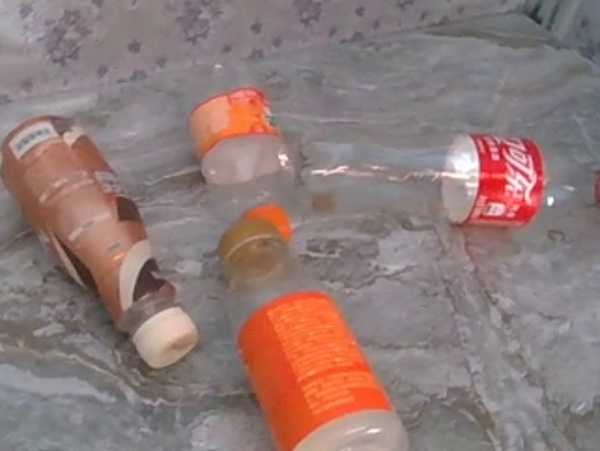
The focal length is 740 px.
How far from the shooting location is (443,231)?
0.52 meters

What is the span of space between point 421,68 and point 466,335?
0.30 metres

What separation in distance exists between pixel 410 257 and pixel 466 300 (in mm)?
46

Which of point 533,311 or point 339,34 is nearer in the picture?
point 533,311

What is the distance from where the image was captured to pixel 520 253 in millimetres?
519

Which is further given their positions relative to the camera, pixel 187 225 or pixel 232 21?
pixel 232 21

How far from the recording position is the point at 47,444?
354mm

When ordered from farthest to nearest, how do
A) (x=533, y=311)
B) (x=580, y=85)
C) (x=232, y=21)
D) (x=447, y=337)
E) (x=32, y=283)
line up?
(x=580, y=85)
(x=232, y=21)
(x=533, y=311)
(x=447, y=337)
(x=32, y=283)

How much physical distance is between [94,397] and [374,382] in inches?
5.72

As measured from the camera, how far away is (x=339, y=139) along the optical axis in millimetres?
578

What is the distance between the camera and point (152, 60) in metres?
0.61

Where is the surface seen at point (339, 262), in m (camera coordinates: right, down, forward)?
(0.025, 0.024, 0.481)

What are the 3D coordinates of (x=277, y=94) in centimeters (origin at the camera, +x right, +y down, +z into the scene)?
(-1.9, -10.9, 60.5)

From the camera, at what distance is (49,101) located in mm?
543

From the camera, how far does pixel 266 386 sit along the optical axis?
35.5 cm

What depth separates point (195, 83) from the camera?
0.60 metres

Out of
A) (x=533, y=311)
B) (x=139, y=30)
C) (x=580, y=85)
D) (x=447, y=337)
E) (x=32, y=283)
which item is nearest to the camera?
(x=32, y=283)

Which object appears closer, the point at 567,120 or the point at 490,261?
the point at 490,261

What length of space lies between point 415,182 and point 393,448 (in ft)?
0.79

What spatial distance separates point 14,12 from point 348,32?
327mm

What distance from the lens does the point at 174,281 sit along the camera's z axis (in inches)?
17.43

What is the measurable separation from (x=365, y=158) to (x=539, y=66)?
0.854 ft

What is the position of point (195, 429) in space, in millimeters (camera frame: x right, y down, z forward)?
(-54, 104, 377)
